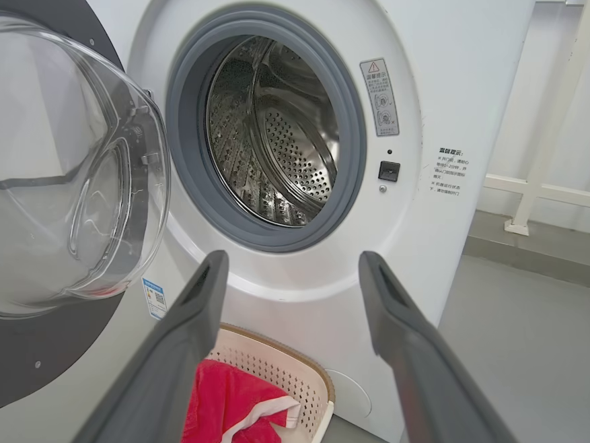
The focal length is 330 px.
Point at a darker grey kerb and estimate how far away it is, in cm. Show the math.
Position in the image: (245, 21)
Edge pixels: (239, 7), (293, 250)
Span in pixels = √((293 − 239)² + (250 − 7)²) = 249 px
True span ≈ 32.6 cm
Distance = focal length × true span ÷ span in pixels = 330 × 32.6 ÷ 249 = 43.2 cm
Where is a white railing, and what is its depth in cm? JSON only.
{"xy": [529, 186], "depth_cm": 99.8}
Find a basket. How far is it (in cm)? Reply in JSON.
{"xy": [248, 351], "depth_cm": 56.9}
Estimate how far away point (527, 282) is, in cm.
97.7
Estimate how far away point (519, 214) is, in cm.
104.2
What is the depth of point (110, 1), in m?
0.480
